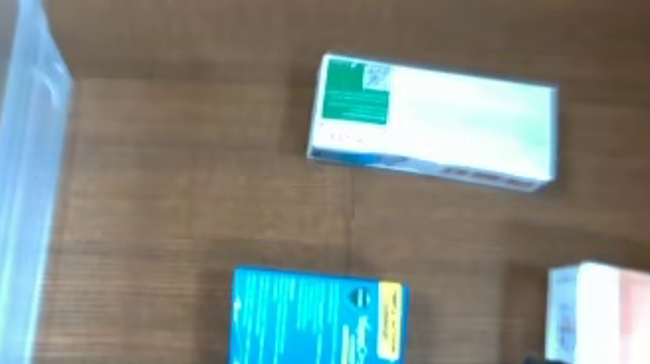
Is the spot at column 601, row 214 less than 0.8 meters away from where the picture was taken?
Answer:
Yes.
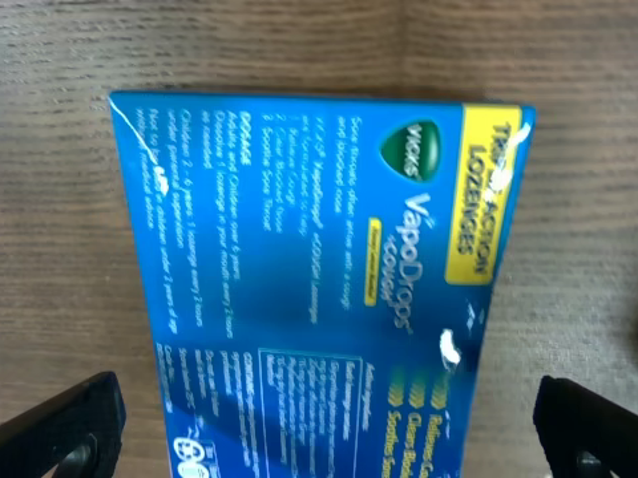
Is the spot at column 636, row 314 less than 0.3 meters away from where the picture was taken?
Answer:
Yes.
